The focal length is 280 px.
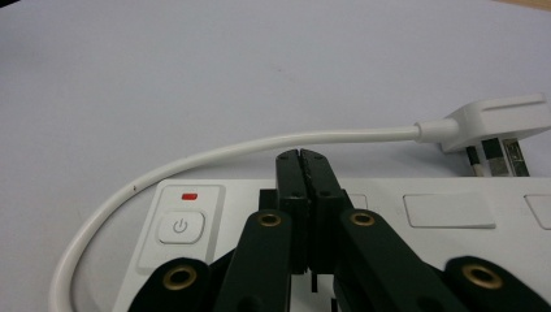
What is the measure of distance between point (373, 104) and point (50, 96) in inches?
9.63

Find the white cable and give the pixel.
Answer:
(215,156)

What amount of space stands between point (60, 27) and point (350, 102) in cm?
31.8

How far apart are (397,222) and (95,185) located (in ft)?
0.52

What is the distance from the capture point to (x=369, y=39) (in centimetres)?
22.4

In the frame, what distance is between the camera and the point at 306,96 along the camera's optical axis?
19.0cm

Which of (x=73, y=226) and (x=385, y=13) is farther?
(x=385, y=13)

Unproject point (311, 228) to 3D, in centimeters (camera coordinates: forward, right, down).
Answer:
(7.8, 1.0, 2.0)

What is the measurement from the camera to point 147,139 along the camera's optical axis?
0.591ft

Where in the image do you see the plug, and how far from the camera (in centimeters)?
(498, 124), 12.0 centimeters

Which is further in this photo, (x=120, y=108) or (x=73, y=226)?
(x=120, y=108)

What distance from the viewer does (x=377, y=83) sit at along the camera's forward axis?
0.19m

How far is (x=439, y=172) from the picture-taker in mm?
145

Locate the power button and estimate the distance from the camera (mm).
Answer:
(181,228), 111 mm

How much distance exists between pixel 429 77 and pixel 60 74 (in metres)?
0.29

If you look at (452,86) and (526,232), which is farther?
(452,86)

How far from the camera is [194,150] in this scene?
17.0 centimetres

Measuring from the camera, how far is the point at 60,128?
196mm

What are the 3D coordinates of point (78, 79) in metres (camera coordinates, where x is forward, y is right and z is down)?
(0.233, -0.163, -0.063)

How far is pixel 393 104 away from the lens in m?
0.18
